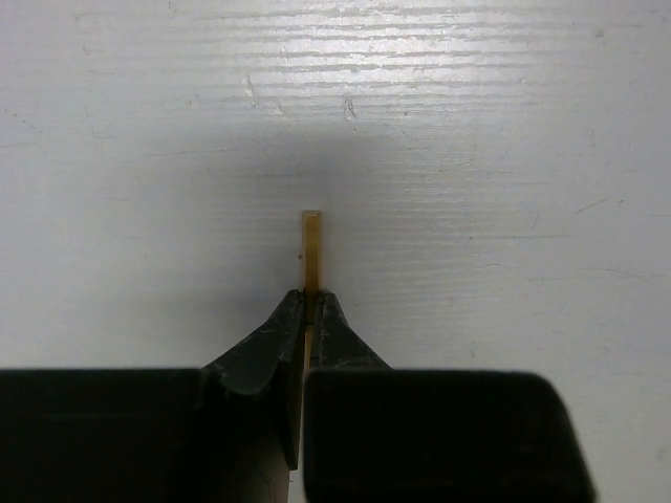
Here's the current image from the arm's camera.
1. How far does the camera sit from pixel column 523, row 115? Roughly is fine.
Approx. 13 cm
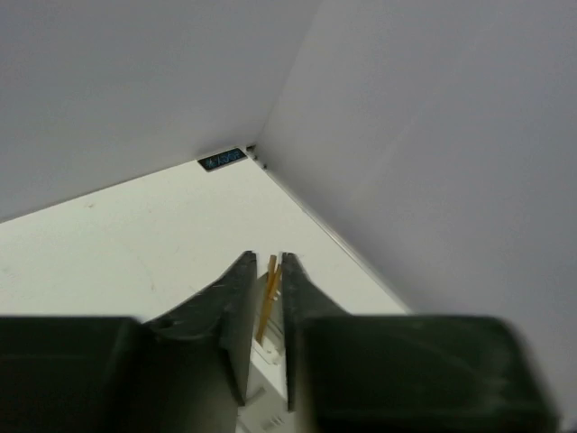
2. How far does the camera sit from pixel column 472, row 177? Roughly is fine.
Approx. 53 cm
